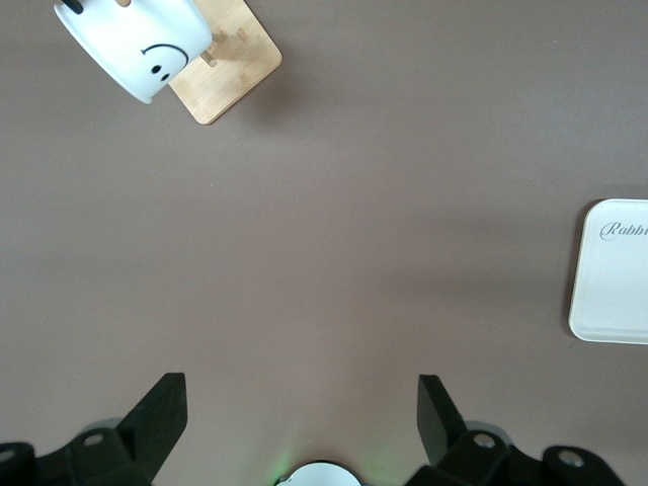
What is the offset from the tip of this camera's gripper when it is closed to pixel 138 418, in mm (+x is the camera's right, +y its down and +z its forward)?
(-46, -11, -48)

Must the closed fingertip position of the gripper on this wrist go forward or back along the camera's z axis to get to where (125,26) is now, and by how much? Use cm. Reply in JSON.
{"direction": "forward", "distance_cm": 13.5}

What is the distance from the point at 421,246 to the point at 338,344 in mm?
212

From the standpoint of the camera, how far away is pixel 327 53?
0.56 metres

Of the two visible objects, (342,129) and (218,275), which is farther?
(218,275)

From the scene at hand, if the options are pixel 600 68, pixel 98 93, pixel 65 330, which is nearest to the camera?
pixel 600 68

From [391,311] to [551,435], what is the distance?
1.139 ft

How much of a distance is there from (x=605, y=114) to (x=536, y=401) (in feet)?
1.49

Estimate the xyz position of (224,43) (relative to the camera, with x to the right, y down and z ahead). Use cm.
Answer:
(-14.8, -29.5, 56.2)

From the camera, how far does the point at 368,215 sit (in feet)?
1.99

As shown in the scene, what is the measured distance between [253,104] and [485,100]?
0.34 meters

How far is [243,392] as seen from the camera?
69.0 centimetres

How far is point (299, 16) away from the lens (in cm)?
55.7

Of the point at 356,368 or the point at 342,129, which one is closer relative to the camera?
the point at 342,129

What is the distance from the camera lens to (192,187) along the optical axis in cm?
62.3

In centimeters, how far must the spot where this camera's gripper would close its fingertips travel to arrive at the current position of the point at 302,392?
55.0

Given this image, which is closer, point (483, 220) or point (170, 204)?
point (483, 220)

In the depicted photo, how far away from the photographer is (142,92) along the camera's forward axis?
0.34 meters

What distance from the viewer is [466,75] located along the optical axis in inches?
21.76

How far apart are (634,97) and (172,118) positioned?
66.7 centimetres

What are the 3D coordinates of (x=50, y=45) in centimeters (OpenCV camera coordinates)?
(-42.5, -31.1, 59.8)

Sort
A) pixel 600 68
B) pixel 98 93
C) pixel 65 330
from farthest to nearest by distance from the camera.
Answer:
pixel 65 330
pixel 98 93
pixel 600 68

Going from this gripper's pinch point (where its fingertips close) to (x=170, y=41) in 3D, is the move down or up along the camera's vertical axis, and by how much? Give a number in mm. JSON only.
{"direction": "up", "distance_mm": 231}

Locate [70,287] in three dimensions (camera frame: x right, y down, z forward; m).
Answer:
(-0.448, 0.069, 0.679)

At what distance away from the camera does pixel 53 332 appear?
0.70 m

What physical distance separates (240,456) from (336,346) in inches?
11.31

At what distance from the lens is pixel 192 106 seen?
585 millimetres
